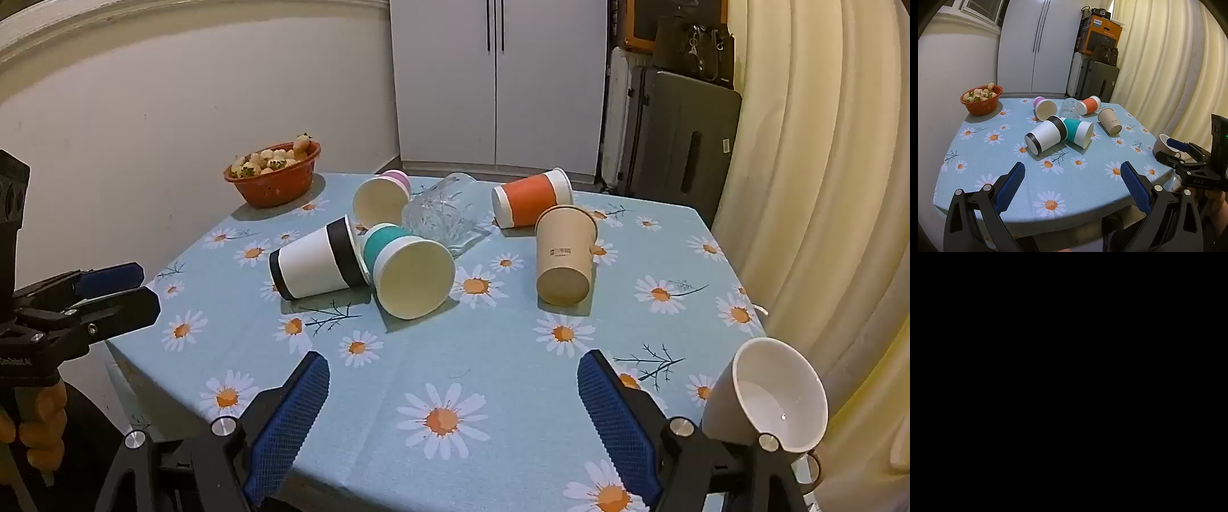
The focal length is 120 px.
**Question:** Not the pixel distance, the real one: how far is the purple cup near (1045, 108) from the beige cup near (1109, 121)?
**Answer:** 8.8 inches.

**Question:** the depth at the daisy tablecloth near (995, 155)?
**Answer:** 9.6 inches.

**Question:** Range to the orange cup near (1089, 105)?
**Answer:** 18.6 inches.

**Question:** How far is the spot at pixel (1017, 68) from me, looking through this camera?
**Answer:** 51.1 inches.

**Question:** Would you say the spot at pixel (1083, 38) sits under 100 inches away from the camera?
**Answer:** Yes.

**Question:** Guess how far the beige cup near (1109, 121) is from the lens.
**Answer:** 15.9 inches.

**Question:** Looking at this photo, what's the depth of the teal-sleeved cup near (1078, 132)?
**Answer:** 11.8 inches.

